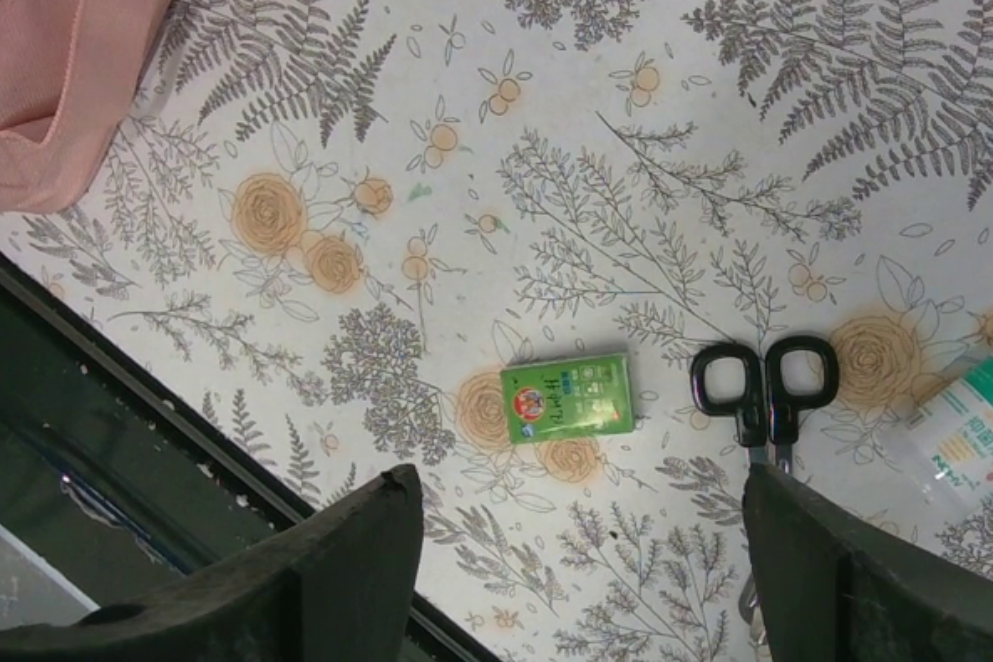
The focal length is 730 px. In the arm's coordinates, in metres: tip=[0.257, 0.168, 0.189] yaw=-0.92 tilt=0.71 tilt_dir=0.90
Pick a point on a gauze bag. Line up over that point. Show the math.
Gauze bag: at (54, 36)
Going straight down, the gripper lands at: (671, 350)
Offset right in the picture ≈ -0.250 m
Offset up in the picture ≈ 0.132 m
Picture right, in the arm's axes = (cos(yaw), sin(yaw)) = (cos(-0.92), sin(-0.92)) = (0.606, -0.796)
Picture up, in the arm's axes = (-sin(yaw), cos(yaw)) = (0.796, 0.606)
Move = offset right * picture right + offset up * picture up = -0.250 * (0.606, -0.796) + 0.132 * (0.796, 0.606) = (-0.046, 0.279) m
Target = tip + move = (0.257, 0.168) + (-0.046, 0.279) = (0.211, 0.447) m
Distance to move = sqrt((-0.046)^2 + 0.279^2) = 0.283 m
Lined up already (within 0.02 m)? 0.283 >= 0.02, so no
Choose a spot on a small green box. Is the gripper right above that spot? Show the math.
Small green box: at (566, 396)
Going straight down, the gripper lands at: (671, 350)
Offset right in the picture ≈ -0.044 m
Offset up in the picture ≈ -0.020 m
Picture right, in the arm's axes = (cos(yaw), sin(yaw)) = (cos(-0.92), sin(-0.92)) = (0.606, -0.796)
Picture up, in the arm's axes = (-sin(yaw), cos(yaw)) = (0.796, 0.606)
Move = offset right * picture right + offset up * picture up = -0.044 * (0.606, -0.796) + (-0.020) * (0.796, 0.606) = (-0.043, 0.023) m
Target = tip + move = (0.257, 0.168) + (-0.043, 0.023) = (0.214, 0.191) m
Distance to move = sqrt((-0.043)^2 + 0.023^2) = 0.049 m
Lined up (within 0.02 m)? 0.049 >= 0.02, so no
